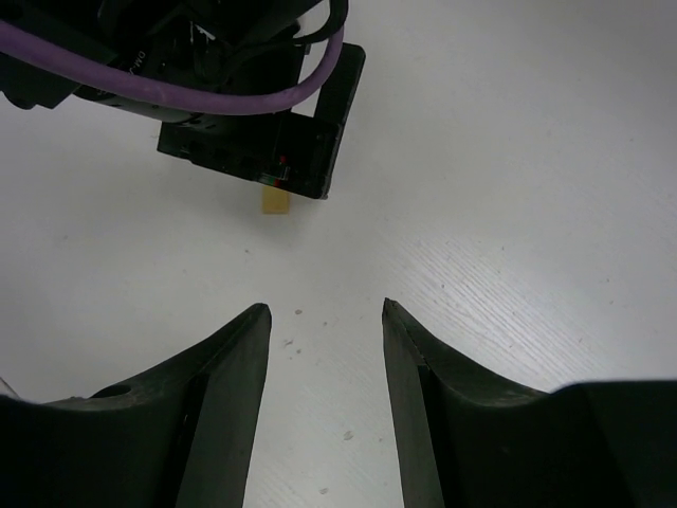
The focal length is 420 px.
the point at <397, 247> depth from viewpoint: 14.4 inches
lens-to-point at <217, 278> distance: 14.2 inches
depth reading for the point at <437, 278>: 14.2 inches
depth reading for the point at <271, 210>: 14.5 inches
the point at <367, 283> depth: 14.2 inches
distance camera to the point at <108, 165>: 14.9 inches
the point at <650, 139> camera depth: 15.2 inches
